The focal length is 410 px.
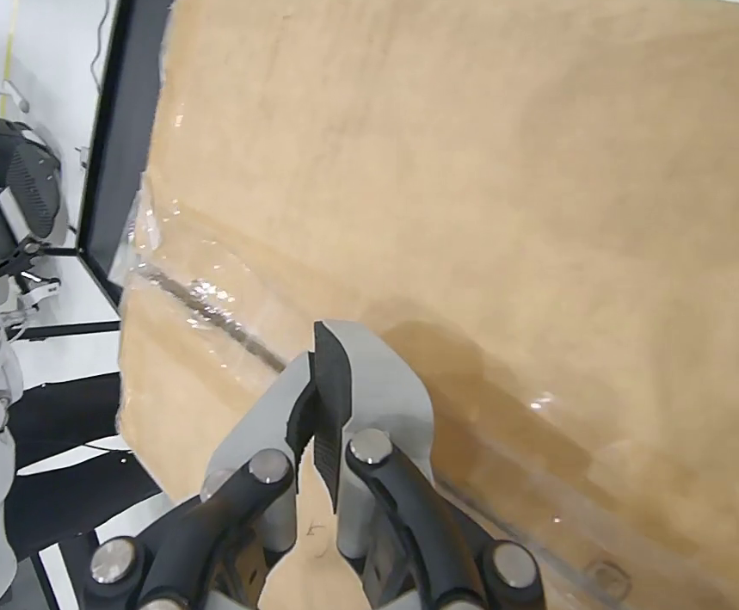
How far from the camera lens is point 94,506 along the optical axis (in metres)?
0.702

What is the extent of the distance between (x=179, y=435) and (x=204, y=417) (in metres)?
0.026

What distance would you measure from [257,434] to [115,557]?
3.6 centimetres

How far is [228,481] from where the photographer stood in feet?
0.244

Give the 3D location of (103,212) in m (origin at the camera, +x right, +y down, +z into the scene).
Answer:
(-0.622, -0.209, 0.924)

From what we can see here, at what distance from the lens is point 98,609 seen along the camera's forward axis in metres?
0.054

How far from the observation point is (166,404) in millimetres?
208

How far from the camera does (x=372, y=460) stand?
0.073m

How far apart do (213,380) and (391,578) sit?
5.48 inches

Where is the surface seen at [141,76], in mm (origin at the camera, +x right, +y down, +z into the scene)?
(-463, -460, 815)

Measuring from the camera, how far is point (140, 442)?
225 mm

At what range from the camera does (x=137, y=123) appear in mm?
830

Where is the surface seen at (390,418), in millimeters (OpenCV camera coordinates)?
(4, 24, 84)

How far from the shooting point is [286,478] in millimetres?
75

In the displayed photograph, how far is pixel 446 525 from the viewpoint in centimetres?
6.6
